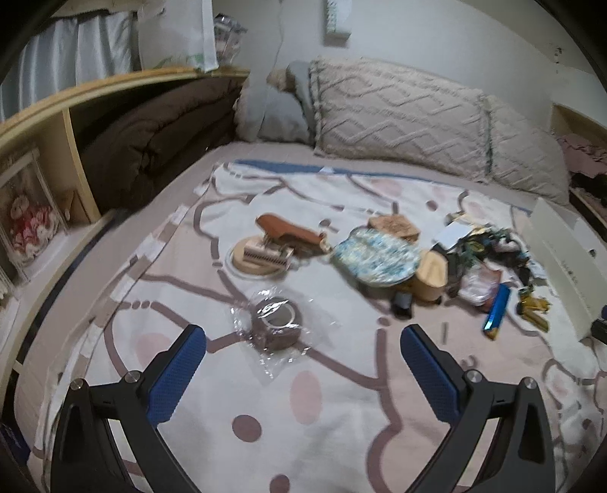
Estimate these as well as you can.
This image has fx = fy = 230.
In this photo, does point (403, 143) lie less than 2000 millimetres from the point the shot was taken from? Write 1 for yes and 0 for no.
1

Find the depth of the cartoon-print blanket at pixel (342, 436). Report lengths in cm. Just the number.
14.6

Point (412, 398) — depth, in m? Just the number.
0.168

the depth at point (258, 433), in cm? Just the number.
14.3

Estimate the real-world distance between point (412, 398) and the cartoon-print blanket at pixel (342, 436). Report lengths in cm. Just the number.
7.4

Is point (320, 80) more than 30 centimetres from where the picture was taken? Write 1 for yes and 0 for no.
1

